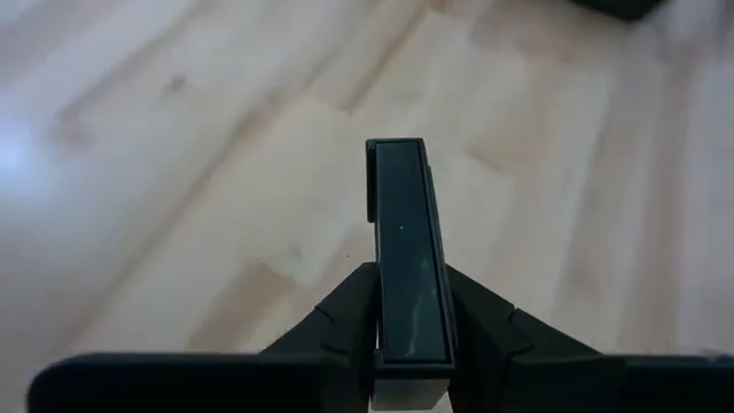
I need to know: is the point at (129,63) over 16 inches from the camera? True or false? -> false
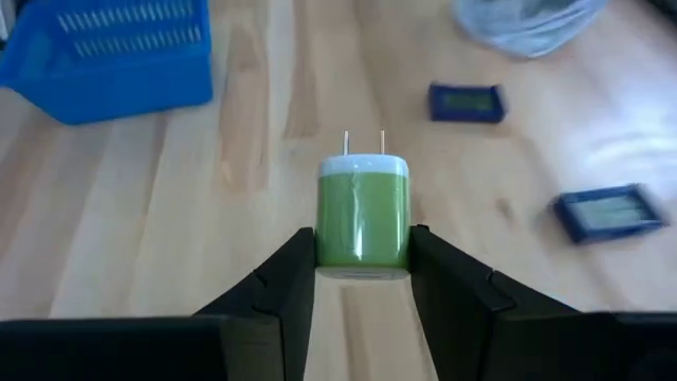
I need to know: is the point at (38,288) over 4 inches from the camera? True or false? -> true
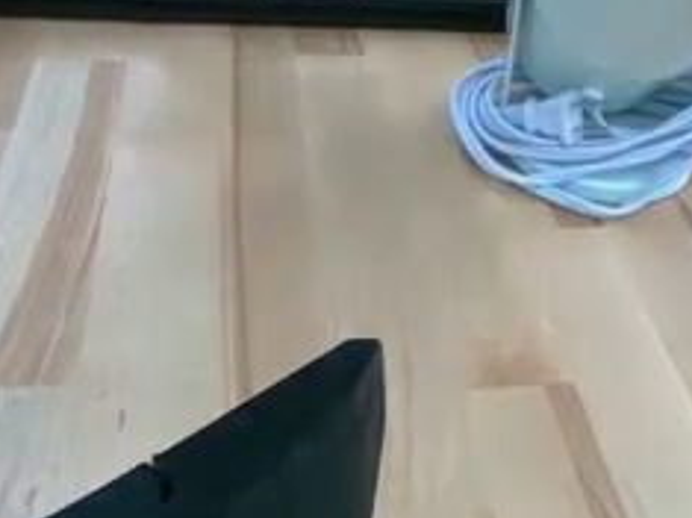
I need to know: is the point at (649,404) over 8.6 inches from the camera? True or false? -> true
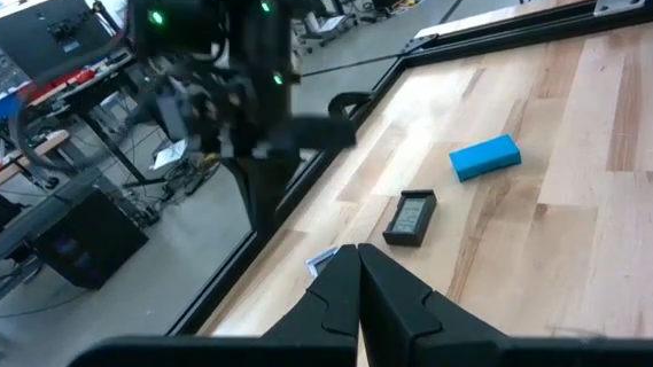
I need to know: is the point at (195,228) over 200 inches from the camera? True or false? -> false
